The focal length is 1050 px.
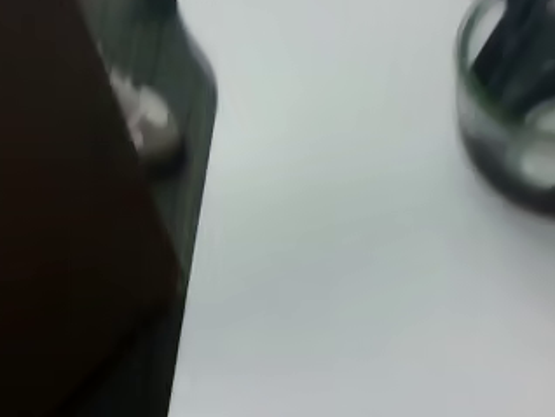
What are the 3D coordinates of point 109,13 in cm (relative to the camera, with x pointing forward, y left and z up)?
(146.5, 23.5, 27.3)

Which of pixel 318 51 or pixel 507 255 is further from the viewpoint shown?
pixel 318 51

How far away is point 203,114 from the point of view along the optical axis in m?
1.33

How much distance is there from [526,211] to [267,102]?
101 millimetres

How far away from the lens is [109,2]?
1477mm

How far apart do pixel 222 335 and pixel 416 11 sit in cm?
14.4

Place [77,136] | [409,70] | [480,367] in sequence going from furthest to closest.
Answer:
1. [77,136]
2. [409,70]
3. [480,367]

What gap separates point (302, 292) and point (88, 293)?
756 millimetres

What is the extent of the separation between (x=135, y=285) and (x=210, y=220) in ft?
2.55

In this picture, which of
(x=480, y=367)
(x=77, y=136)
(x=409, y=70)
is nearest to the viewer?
(x=480, y=367)

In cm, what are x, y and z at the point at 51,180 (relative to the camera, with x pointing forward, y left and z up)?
(93.7, 20.2, 2.5)

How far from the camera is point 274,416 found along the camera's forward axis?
0.31 m

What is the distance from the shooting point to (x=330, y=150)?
0.36 meters

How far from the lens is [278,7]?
1.331 feet

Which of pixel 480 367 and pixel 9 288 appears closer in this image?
pixel 480 367

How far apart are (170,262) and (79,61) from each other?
0.32m

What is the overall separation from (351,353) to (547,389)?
0.06 metres

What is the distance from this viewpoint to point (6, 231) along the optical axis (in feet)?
3.02

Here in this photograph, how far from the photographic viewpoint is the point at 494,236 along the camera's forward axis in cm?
33.3

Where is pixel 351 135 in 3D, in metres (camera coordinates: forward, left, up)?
(0.365, -0.026, 0.025)

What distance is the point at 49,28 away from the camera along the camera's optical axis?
85.0 cm

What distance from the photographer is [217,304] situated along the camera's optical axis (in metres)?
0.34

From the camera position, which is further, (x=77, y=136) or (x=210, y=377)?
(x=77, y=136)
